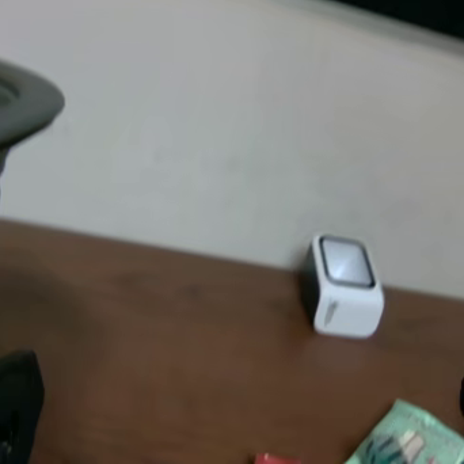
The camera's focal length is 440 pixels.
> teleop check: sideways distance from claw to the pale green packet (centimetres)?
right: 14.7 centimetres
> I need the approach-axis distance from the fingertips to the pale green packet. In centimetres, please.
roughly 19.8 centimetres
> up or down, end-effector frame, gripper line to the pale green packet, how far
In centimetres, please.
down: 28.0 centimetres
